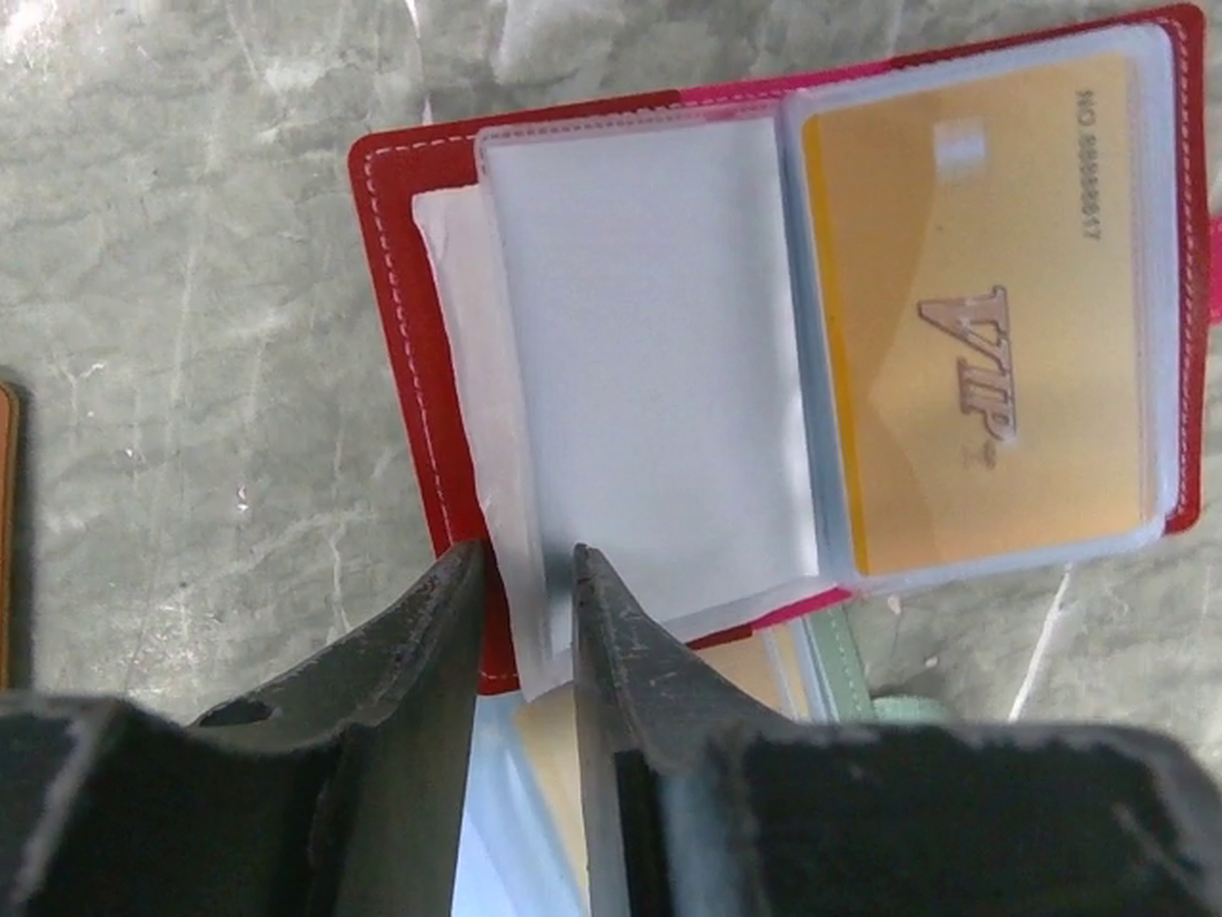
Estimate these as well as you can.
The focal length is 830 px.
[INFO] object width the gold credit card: 5 centimetres.
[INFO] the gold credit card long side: 9 centimetres.
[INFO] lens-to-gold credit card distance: 14 centimetres.
